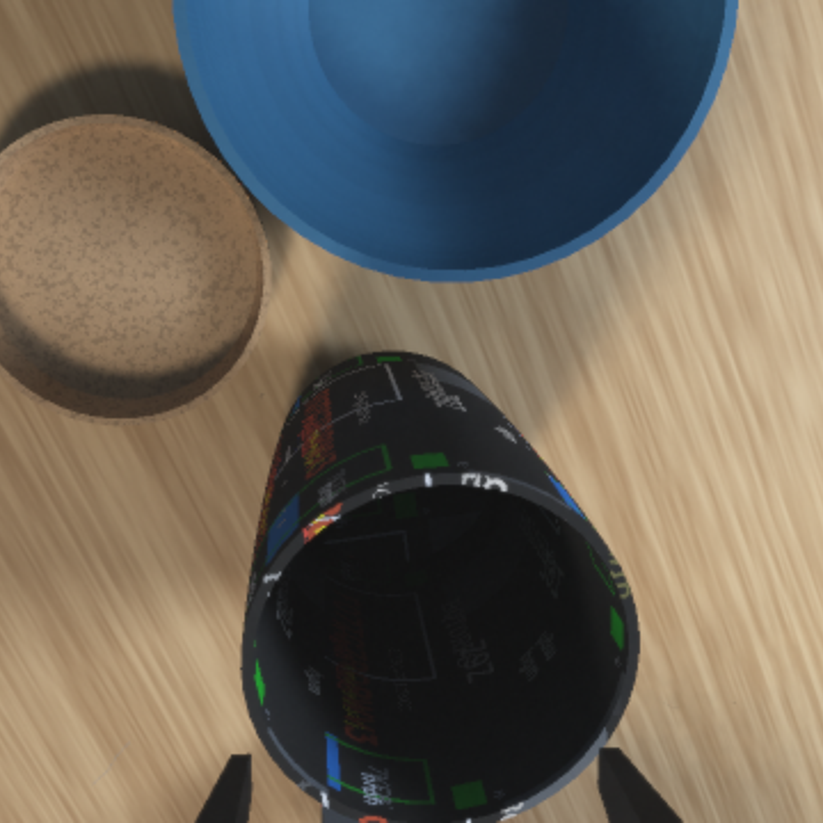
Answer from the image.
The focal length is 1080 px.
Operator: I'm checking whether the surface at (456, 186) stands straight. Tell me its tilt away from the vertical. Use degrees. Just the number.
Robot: 42
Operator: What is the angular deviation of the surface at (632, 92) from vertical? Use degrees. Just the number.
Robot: 38
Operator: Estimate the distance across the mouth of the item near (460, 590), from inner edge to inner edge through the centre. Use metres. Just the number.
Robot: 0.072
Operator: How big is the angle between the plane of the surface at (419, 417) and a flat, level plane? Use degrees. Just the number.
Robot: 88
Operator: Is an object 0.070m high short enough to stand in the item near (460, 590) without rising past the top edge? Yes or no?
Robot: yes
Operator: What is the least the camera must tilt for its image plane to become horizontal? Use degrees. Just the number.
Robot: 17
